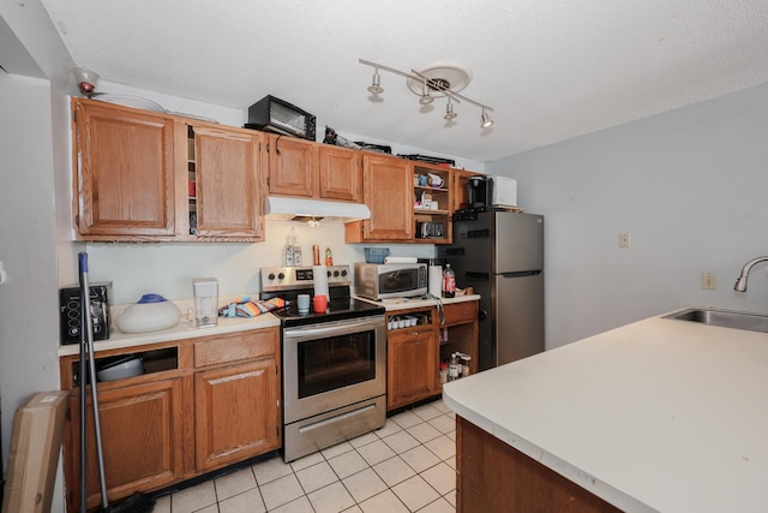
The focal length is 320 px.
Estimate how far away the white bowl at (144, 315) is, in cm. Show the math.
Opposite edges: (115, 321), (181, 314)
True size ≈ 35.3 cm
Size in the image = sqrt((181 - 115)^2 + (321 - 314)^2) = 66 px
Depth = focal length * true size / size in the image = 320 * 35.3 / 66 = 171.2 cm
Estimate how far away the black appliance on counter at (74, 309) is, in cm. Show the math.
Opposite edges: (76, 285), (76, 344)
True size ≈ 27.0 cm
Size in the image = 344 - 285 = 59 px
Depth = focal length * true size / size in the image = 320 * 27.0 / 59 = 146.4 cm
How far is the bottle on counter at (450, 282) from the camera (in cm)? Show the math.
Opposite edges: (448, 263), (450, 298)
True size ≈ 30.7 cm
Size in the image = sqrt((450 - 448)^2 + (298 - 263)^2) = 35 px
Depth = focal length * true size / size in the image = 320 * 30.7 / 35 = 280.7 cm
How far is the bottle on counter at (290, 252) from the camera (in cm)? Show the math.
Opposite edges: (289, 234), (290, 267)
True size ≈ 25.5 cm
Size in the image = sqrt((290 - 289)^2 + (267 - 234)^2) = 33 px
Depth = focal length * true size / size in the image = 320 * 25.5 / 33 = 247.3 cm
